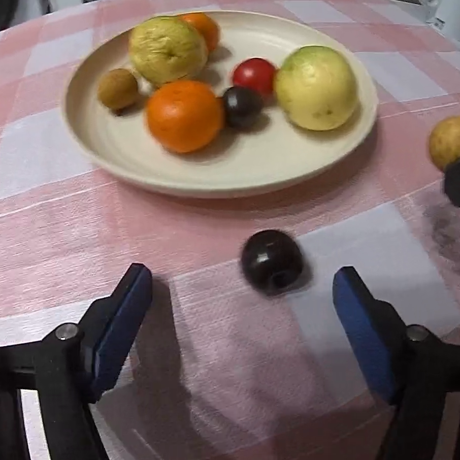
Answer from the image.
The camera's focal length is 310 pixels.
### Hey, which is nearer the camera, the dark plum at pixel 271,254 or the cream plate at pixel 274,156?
The dark plum

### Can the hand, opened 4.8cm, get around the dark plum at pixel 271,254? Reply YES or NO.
YES

